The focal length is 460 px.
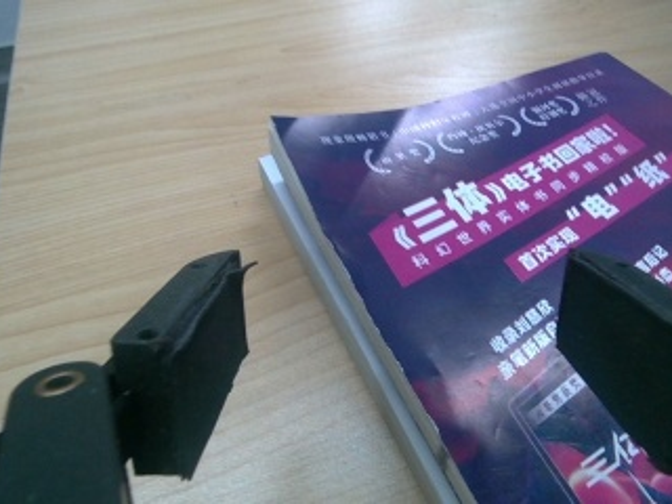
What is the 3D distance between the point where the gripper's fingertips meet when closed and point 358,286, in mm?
36

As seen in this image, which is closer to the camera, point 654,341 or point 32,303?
point 654,341

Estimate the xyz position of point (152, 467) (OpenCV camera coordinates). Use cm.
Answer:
(-2.7, 3.1, 6.7)

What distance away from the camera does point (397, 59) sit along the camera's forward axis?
0.279 meters

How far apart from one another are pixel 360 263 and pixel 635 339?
0.089 metres

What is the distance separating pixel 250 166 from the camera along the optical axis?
0.738 feet

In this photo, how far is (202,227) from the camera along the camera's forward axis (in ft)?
0.665

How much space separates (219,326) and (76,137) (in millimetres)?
211

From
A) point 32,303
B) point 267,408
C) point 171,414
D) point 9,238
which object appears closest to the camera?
point 171,414

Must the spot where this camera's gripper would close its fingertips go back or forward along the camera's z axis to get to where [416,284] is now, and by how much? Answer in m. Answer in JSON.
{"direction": "forward", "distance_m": 0.037}

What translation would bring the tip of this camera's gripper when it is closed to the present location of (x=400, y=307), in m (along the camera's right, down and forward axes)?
(0.006, 0.010, 0.031)

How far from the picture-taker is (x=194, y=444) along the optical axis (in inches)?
2.79

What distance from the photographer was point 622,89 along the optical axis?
0.216 metres

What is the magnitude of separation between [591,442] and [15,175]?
264 millimetres

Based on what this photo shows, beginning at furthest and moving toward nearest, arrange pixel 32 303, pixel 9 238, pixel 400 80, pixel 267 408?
pixel 400 80
pixel 9 238
pixel 32 303
pixel 267 408

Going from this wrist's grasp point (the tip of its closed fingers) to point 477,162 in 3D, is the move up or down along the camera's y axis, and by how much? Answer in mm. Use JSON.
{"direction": "up", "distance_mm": 44}

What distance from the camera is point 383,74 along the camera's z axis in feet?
0.886

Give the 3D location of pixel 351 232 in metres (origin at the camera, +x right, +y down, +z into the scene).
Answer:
(0.006, -0.007, 0.161)

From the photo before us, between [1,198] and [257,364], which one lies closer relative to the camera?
[257,364]

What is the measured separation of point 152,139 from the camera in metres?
0.239

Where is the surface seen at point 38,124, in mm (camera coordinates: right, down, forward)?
(-159, -68, 249)

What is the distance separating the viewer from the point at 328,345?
16.9 cm

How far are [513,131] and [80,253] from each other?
19.4 cm

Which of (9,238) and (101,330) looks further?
(9,238)

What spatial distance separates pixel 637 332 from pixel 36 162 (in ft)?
0.855

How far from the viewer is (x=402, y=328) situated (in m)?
0.140
